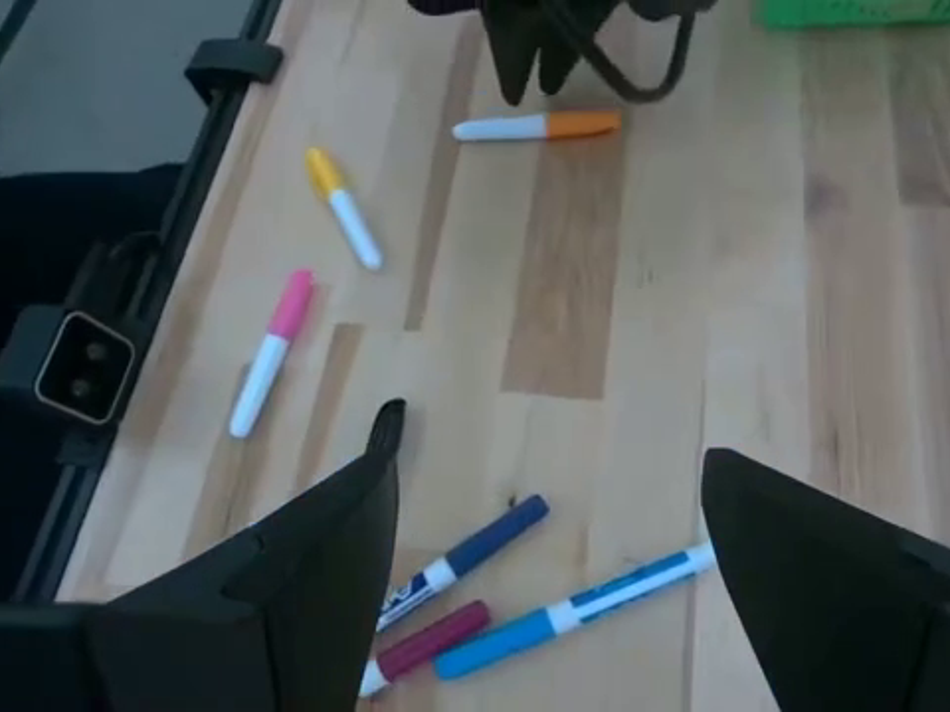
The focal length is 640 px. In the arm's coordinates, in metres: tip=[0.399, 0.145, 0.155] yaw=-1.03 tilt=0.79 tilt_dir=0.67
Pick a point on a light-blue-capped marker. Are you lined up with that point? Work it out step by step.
Light-blue-capped marker: at (551, 622)
Spot straight below the gripper: (565, 570)
Offset right in the image ≈ -0.006 m
Offset up in the image ≈ -0.020 m
Image right, in the arm's axes = (cos(yaw), sin(yaw)) = (cos(-1.03), sin(-1.03)) = (0.515, -0.857)
Image up, in the arm's axes = (-sin(yaw), cos(yaw)) = (0.857, 0.515)
Move = offset right * image right + offset up * image up = -0.006 * (0.515, -0.857) + (-0.020) * (0.857, 0.515) = (-0.020, -0.005) m
Goal = tip + move = (0.399, 0.145) + (-0.020, -0.005) = (0.379, 0.140) m
Distance to move = sqrt((-0.020)^2 + (-0.005)^2) = 0.021 m
Lined up (within 0.02 m)? 0.021 >= 0.02, so no
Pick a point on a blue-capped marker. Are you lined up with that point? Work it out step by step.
Blue-capped marker: at (475, 550)
Spot straight below the gripper: (565, 570)
Offset right in the image ≈ -0.036 m
Offset up in the image ≈ 0.006 m
Image right, in the arm's axes = (cos(yaw), sin(yaw)) = (cos(-1.03), sin(-1.03)) = (0.515, -0.857)
Image up, in the arm's axes = (-sin(yaw), cos(yaw)) = (0.857, 0.515)
Move = offset right * image right + offset up * image up = -0.036 * (0.515, -0.857) + 0.006 * (0.857, 0.515) = (-0.013, 0.034) m
Goal = tip + move = (0.399, 0.145) + (-0.013, 0.034) = (0.386, 0.179) m
Distance to move = sqrt((-0.013)^2 + 0.034^2) = 0.036 m
Lined up (within 0.02 m)? 0.036 >= 0.02, so no
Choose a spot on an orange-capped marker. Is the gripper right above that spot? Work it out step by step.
Orange-capped marker: at (559, 125)
Spot straight below the gripper: (565, 570)
Offset right in the image ≈ 0.006 m
Offset up in the image ≈ 0.224 m
Image right, in the arm's axes = (cos(yaw), sin(yaw)) = (cos(-1.03), sin(-1.03)) = (0.515, -0.857)
Image up, in the arm's axes = (-sin(yaw), cos(yaw)) = (0.857, 0.515)
Move = offset right * image right + offset up * image up = 0.006 * (0.515, -0.857) + 0.224 * (0.857, 0.515) = (0.195, 0.110) m
Goal = tip + move = (0.399, 0.145) + (0.195, 0.110) = (0.594, 0.255) m
Distance to move = sqrt(0.195^2 + 0.110^2) = 0.224 m
Lined up (within 0.02 m)? 0.224 >= 0.02, so no
